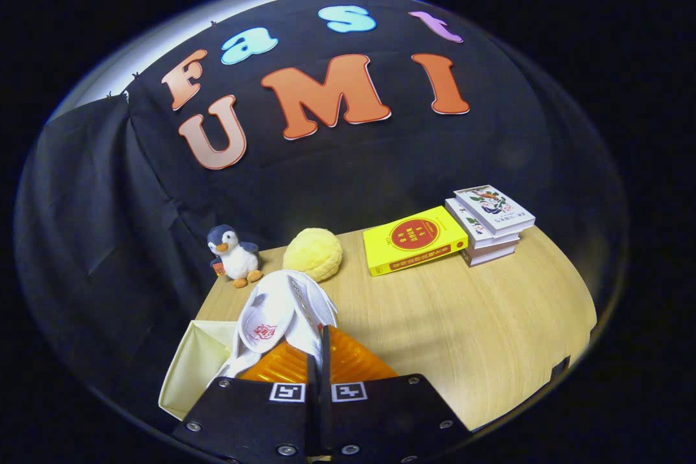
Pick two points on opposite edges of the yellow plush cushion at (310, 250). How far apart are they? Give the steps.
True span: about 14.4 cm
Endpoints: (290, 243), (339, 262)
Apparent span = sqrt((339 - 290)^2 + (262 - 243)^2) = 53 px
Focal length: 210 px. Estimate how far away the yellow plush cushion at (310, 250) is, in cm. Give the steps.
Distance = focal length * true span / apparent span = 210 * 14.4 / 53 = 57.1 cm
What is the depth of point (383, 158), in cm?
63.4
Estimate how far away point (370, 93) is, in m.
0.489
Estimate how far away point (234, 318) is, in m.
0.546
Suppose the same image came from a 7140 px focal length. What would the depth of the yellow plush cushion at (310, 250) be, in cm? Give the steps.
Distance = focal length * true span / apparent span = 7140 * 14.4 / 53 = 1939.9 cm
